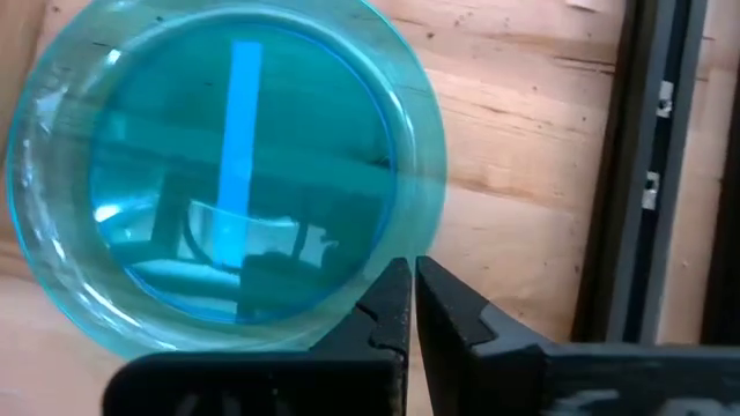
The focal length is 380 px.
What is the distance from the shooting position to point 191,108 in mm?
153

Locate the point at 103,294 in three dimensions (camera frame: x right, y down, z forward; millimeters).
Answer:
(-108, 34, 148)

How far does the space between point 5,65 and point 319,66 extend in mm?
124

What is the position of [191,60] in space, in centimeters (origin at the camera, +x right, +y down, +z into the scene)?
(-7.7, -6.1, 15.4)

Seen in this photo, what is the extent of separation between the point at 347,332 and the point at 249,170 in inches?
4.22

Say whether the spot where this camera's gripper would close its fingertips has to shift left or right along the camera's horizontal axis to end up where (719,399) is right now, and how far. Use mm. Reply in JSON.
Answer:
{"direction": "right", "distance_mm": 22}

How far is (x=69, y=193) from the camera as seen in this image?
149mm

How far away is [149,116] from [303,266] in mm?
87

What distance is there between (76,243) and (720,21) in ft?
0.95

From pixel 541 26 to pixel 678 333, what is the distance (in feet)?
0.47

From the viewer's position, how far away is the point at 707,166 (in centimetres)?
16.2

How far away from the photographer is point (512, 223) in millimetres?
157

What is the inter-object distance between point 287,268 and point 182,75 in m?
0.09

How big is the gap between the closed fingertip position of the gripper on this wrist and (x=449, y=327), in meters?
0.04

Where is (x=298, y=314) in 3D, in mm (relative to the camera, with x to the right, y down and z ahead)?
(-31, 43, 151)

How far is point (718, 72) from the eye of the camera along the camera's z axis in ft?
0.54

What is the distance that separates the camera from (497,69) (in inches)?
6.31

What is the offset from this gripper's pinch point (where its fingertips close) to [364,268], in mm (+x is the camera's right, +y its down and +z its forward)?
(-16, 6, 44)

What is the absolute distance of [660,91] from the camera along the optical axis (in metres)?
0.14

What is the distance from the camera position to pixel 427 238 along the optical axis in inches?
6.10

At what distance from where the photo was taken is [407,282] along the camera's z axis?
8.7cm

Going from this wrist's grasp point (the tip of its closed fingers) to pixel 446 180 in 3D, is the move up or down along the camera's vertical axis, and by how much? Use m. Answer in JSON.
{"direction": "up", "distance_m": 0.030}
